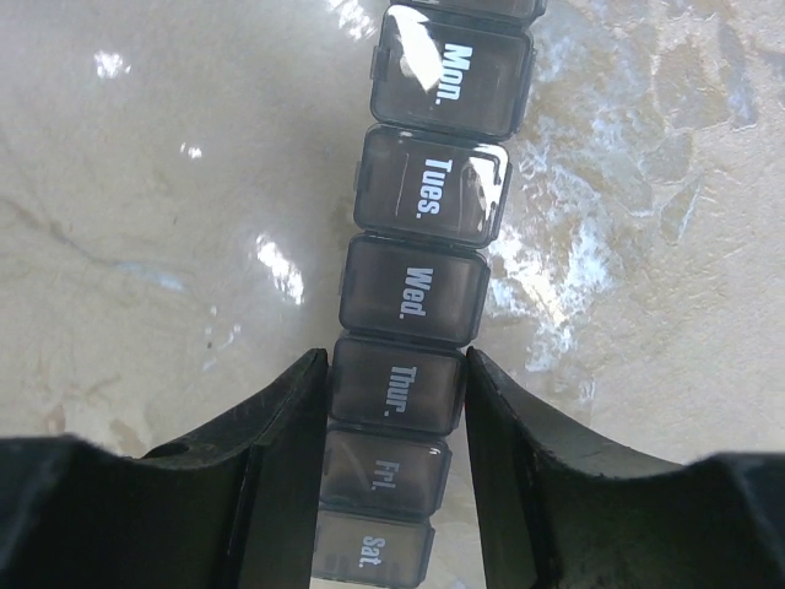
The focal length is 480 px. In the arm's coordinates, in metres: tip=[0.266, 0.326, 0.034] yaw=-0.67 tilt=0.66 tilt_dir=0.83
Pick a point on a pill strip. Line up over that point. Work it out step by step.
Pill strip: at (417, 295)
Spot straight below the gripper: (397, 360)
Gap right in the image ~ 0.005 m
Gap up in the image ~ 0.022 m
Image right, in the arm's axes = (cos(yaw), sin(yaw)) = (cos(-0.67), sin(-0.67)) = (0.784, -0.621)
Image up, in the arm's axes = (-sin(yaw), cos(yaw)) = (0.621, 0.784)
Move = gap right * image right + gap up * image up = 0.005 * (0.784, -0.621) + 0.022 * (0.621, 0.784) = (0.018, 0.014) m
Goal = tip + move = (0.266, 0.326) + (0.018, 0.014) = (0.284, 0.340) m
Distance to move = sqrt(0.018**2 + 0.014**2) = 0.023 m
Lined up before the move (within 0.02 m)? 0.023 >= 0.02, so no
